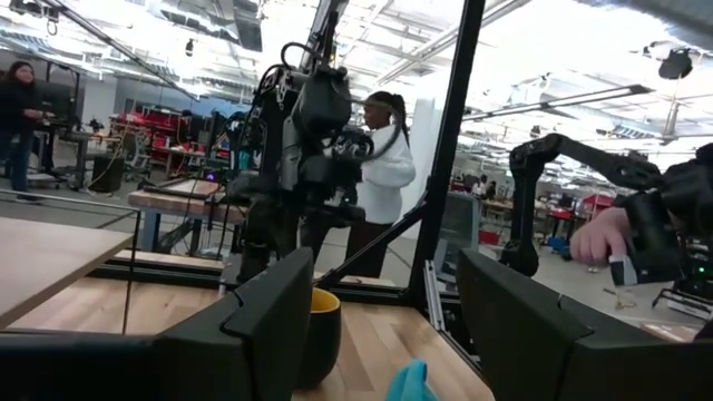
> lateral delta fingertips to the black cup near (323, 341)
Best guess: 0.053 meters to the left.
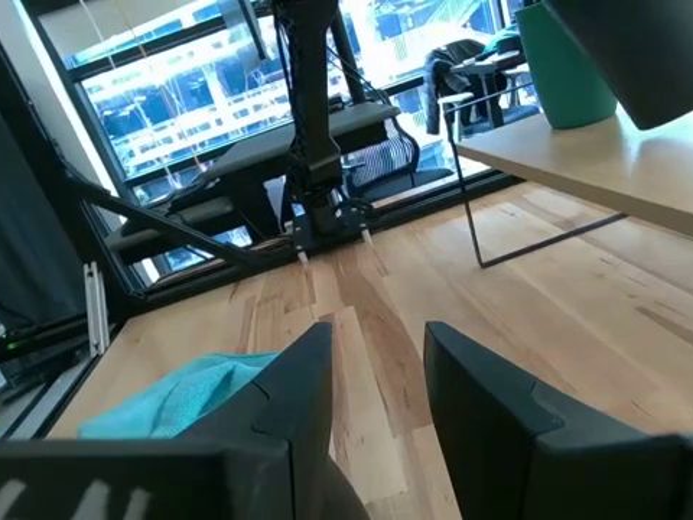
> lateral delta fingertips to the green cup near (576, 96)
Best guess: 0.184 meters to the right.
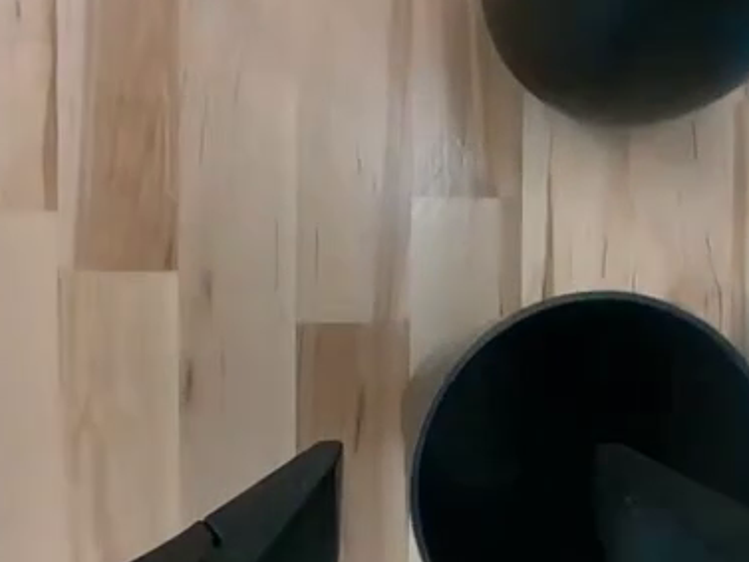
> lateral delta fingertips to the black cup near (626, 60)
Best guess: 0.048 meters to the right.
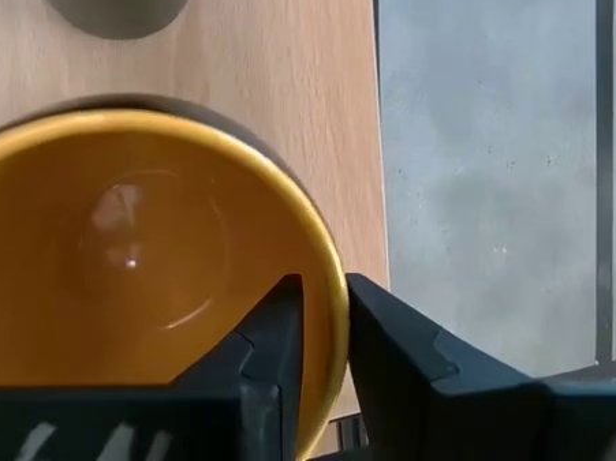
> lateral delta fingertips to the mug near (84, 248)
Best guess: 0.073 meters to the left.
